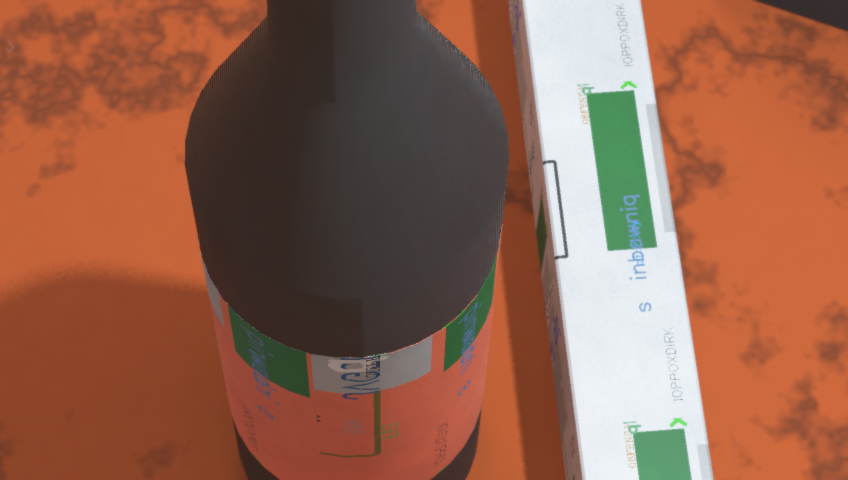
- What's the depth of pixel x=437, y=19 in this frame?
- ~73.0 cm
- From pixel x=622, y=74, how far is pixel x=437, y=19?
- ~8.5 cm
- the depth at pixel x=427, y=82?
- ~45.6 cm
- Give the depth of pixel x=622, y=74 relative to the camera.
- ~67.2 cm
